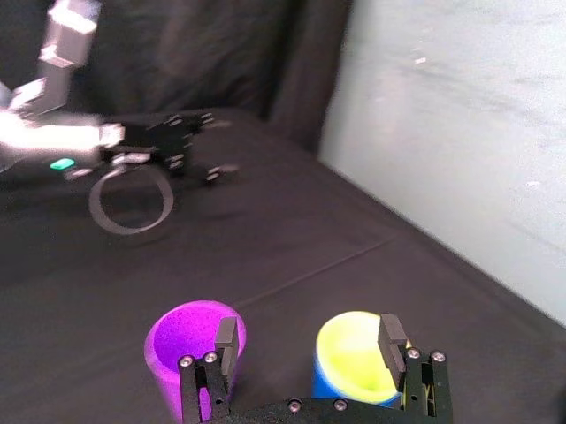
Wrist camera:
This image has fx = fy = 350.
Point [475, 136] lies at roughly 68.7 centimeters from the camera.
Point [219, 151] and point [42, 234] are 33.8 centimeters apart.
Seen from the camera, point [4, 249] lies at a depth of 39.8 centimeters.
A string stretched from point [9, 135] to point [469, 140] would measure 73.8 centimeters.
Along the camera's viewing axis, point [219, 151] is 67.5 centimeters out.
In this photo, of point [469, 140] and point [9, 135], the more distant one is point [469, 140].
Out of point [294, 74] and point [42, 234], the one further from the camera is point [294, 74].
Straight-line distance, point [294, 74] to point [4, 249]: 72.8 centimeters.
